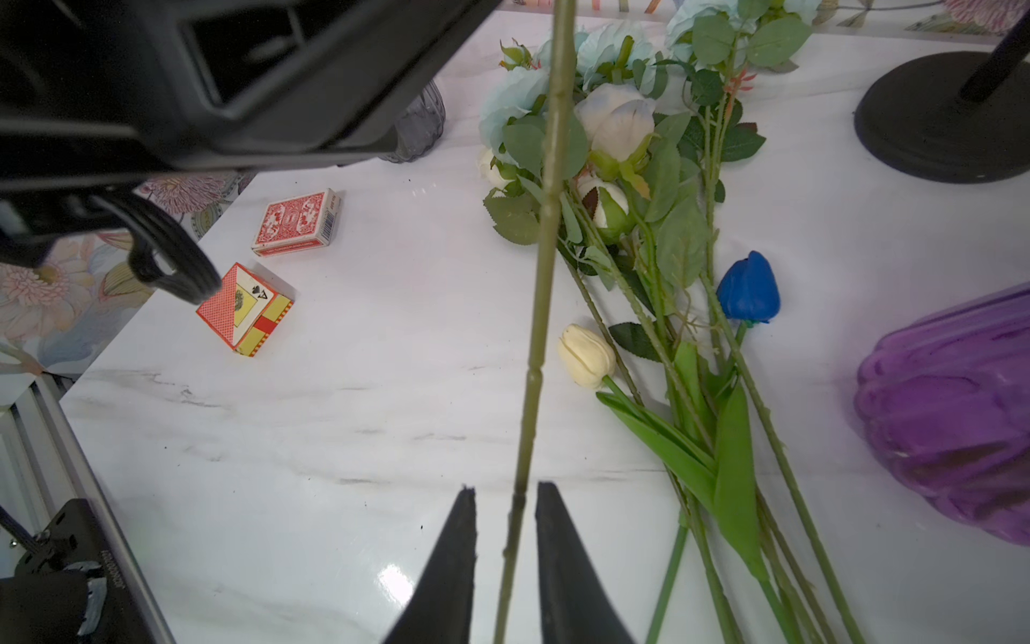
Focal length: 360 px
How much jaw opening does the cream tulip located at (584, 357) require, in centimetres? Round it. My estimate is 4 centimetres.
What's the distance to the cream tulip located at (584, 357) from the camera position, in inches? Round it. That's 10 inches.
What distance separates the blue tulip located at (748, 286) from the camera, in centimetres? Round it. Somewhere near 23 centimetres.
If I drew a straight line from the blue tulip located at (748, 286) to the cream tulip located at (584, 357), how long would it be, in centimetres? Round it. It comes to 11 centimetres.
